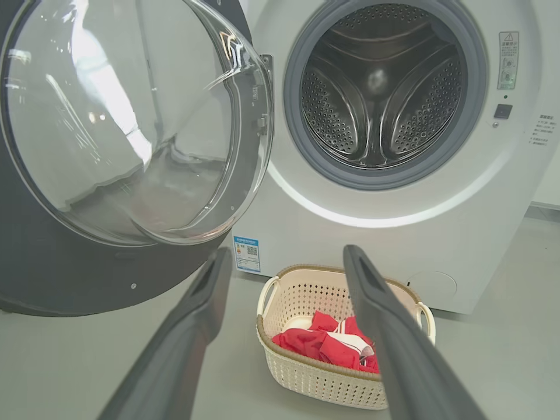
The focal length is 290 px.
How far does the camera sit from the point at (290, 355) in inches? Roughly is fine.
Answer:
16
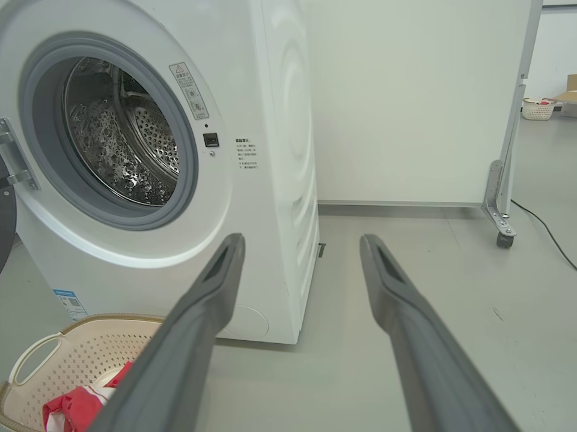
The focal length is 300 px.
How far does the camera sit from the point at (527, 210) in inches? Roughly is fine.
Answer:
42
